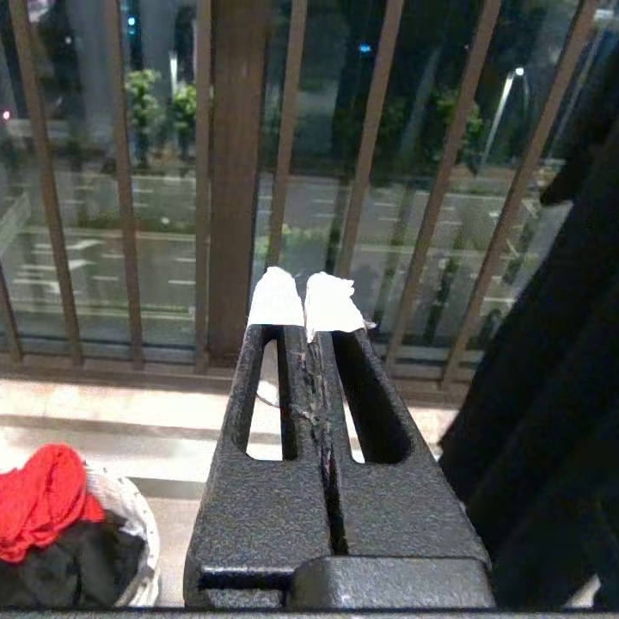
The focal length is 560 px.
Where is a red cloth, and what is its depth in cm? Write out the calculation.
Location: (42, 501)
Edges: (13, 470), (49, 545)
Size in pixels = sqrt((49 - 13)^2 + (545 - 470)^2) = 83 px
Real size ≈ 12.5 cm
Distance from the camera = focal length * real size / size in pixels = 560 * 12.5 / 83 = 84.3 cm
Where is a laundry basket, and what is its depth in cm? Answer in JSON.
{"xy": [115, 491], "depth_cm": 86.3}
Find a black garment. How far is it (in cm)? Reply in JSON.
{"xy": [73, 574], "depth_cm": 79.6}
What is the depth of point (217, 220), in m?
0.928
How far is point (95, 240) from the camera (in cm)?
99.0
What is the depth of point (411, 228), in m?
0.932
